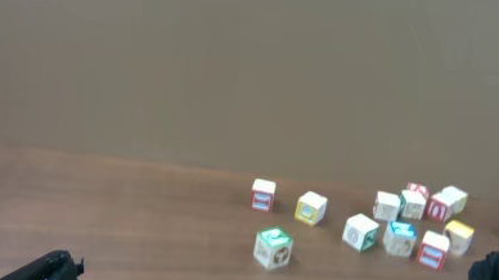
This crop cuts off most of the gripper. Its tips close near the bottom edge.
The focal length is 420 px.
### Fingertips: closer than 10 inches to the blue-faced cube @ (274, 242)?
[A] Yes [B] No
[B]

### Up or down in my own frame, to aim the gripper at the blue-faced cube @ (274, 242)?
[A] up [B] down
[B]

